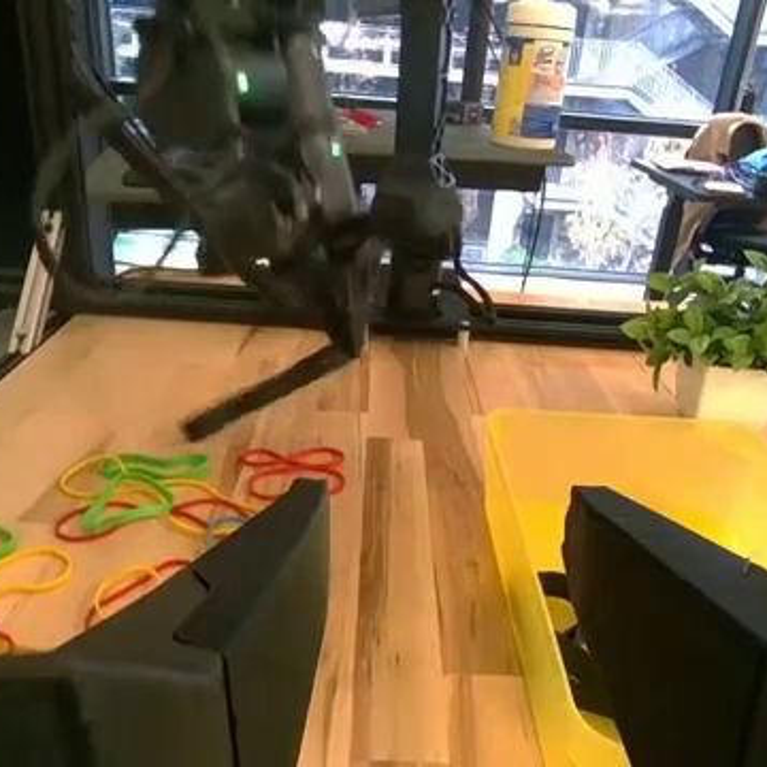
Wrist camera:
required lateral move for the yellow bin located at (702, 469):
right
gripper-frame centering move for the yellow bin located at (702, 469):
20.5 centimeters to the right / 16.6 centimeters down
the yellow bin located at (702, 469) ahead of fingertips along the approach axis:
32.9 centimeters
